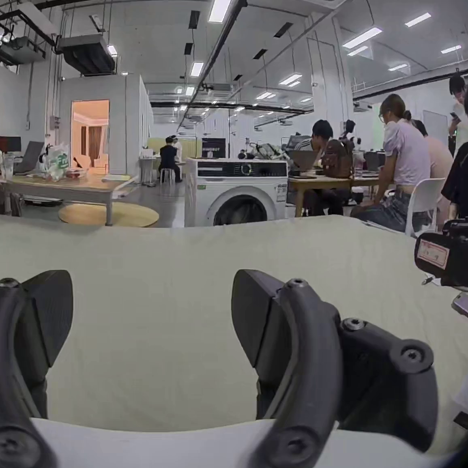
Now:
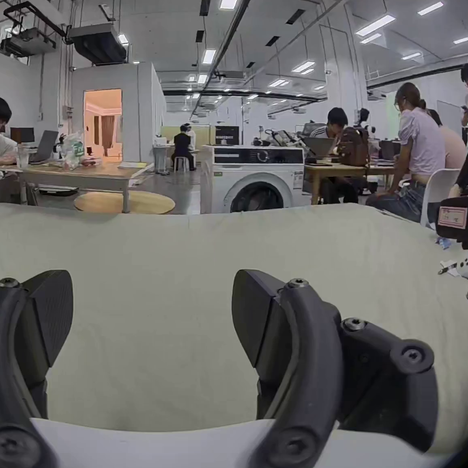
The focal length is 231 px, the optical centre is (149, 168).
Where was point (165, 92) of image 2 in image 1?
[152, 104]
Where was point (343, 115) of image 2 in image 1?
[328, 127]
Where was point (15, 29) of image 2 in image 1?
[6, 37]
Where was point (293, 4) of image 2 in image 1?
[281, 17]
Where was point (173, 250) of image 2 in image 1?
[154, 263]
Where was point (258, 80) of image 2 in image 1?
[245, 93]
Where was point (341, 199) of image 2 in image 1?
[326, 211]
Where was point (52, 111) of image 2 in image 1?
[39, 120]
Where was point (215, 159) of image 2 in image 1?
[198, 172]
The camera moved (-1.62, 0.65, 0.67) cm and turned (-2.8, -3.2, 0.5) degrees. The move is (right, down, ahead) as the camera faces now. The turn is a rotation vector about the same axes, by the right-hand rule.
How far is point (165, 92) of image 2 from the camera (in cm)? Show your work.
Match in image 1: (152, 104)
Lens distortion: small
With the camera's turn undone = (152, 104) rotated by (2.8, 3.2, -0.5) degrees = (164, 91)
Parallax in x = 164 - 165 = -1 px, too small to triangulate
Depth: about 768.3 cm
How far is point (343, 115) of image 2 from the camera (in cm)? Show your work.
Match in image 1: (328, 127)
Lens distortion: too large to triangulate
Depth: about 169.9 cm
